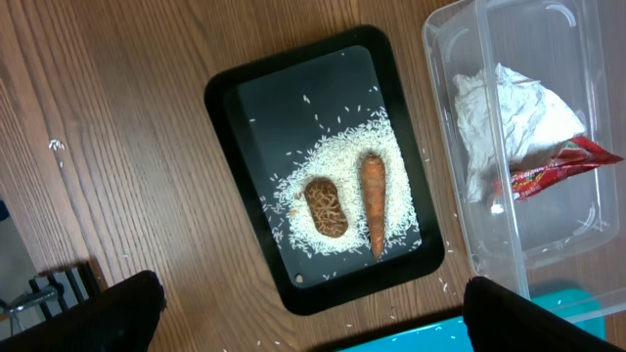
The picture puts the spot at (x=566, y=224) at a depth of 39.1 centimetres.
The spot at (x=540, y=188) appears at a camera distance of 34.4 centimetres.
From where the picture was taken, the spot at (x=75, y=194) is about 34.7 centimetres away.
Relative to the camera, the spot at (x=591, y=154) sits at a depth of 33.9 centimetres.
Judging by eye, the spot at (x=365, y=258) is 38.3 centimetres from the camera.
